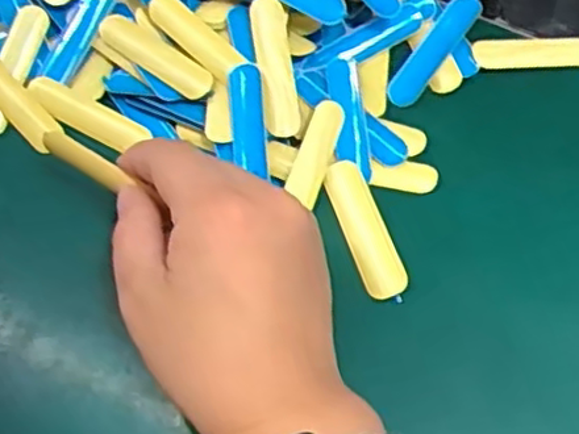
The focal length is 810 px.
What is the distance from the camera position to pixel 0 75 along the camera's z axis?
0.363 meters

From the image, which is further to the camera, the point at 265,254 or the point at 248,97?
the point at 248,97

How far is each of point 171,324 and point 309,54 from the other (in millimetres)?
160

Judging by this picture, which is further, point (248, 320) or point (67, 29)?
point (67, 29)

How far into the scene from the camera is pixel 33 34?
372 millimetres

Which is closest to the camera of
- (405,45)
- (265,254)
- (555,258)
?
(265,254)

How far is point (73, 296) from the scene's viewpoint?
1.106 ft

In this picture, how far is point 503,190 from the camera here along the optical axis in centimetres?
34.9

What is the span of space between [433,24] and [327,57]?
0.053 meters

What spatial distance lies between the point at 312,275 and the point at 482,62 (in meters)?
0.166

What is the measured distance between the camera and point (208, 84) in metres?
0.351

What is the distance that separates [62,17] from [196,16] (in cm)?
6.4

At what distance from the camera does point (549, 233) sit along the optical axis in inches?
13.43

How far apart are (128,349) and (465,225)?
14.9cm

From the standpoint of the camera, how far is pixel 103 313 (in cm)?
33.5

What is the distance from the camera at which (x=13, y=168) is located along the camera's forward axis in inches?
14.07

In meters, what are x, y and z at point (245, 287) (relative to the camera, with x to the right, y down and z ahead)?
(-0.013, 0.021, 0.247)

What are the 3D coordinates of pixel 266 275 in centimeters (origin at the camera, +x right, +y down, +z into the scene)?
(-0.7, 1.8, 24.9)

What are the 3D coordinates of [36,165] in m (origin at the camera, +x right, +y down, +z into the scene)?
(-0.111, -0.023, 0.357)

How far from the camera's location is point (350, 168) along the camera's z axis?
1.142 feet

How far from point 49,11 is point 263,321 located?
0.199 meters

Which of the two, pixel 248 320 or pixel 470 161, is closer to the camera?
pixel 248 320

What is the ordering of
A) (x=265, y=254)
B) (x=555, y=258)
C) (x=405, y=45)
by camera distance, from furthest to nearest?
(x=405, y=45) > (x=555, y=258) > (x=265, y=254)
